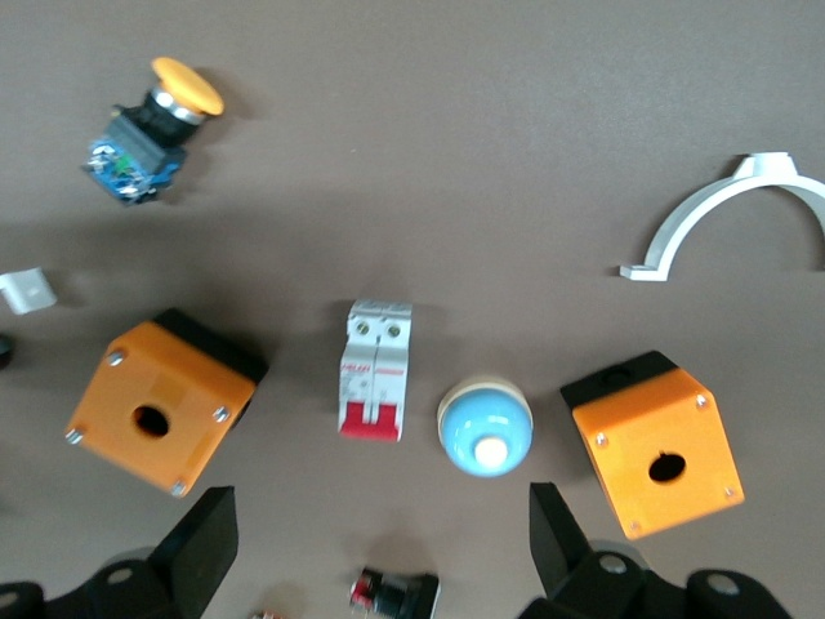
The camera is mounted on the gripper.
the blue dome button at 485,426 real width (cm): 6.1
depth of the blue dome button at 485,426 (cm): 30.5
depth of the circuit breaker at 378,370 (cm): 26.7
